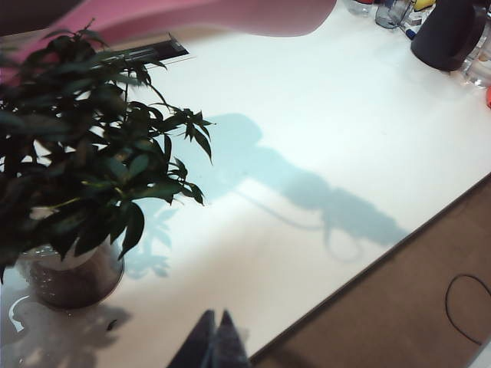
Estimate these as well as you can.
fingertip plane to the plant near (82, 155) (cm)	16
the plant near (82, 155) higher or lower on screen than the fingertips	higher
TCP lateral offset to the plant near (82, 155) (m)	left: 0.11
